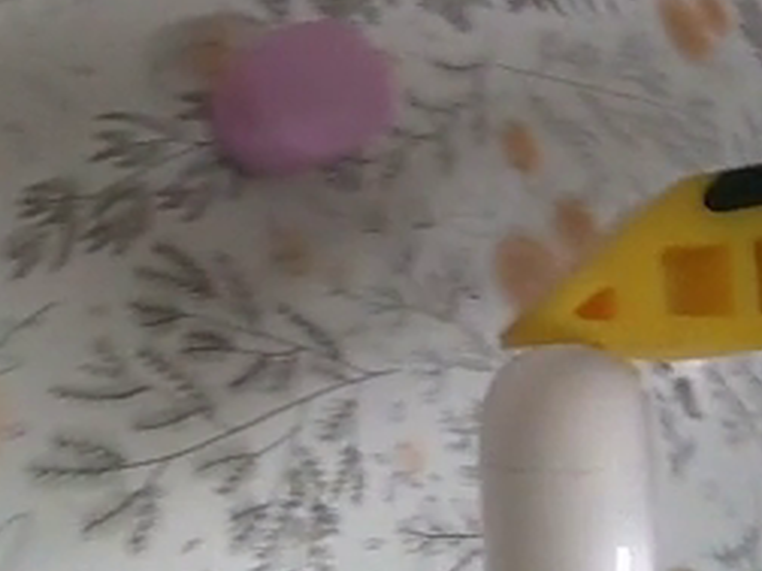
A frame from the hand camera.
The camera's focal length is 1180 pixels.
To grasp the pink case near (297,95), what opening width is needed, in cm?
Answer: 4.2
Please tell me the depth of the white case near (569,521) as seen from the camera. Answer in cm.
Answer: 13.6
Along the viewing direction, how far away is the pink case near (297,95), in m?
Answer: 0.333
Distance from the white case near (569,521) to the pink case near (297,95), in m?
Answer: 0.210
